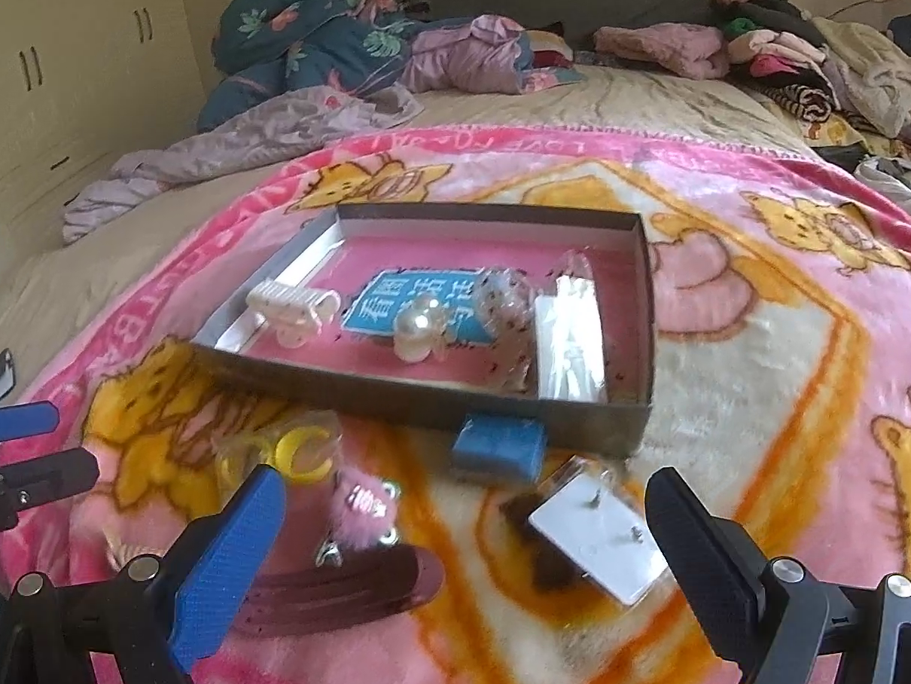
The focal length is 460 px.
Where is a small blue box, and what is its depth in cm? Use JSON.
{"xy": [496, 447], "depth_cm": 21.8}
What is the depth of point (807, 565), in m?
0.160
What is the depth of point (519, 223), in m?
0.406
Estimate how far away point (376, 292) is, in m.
0.370
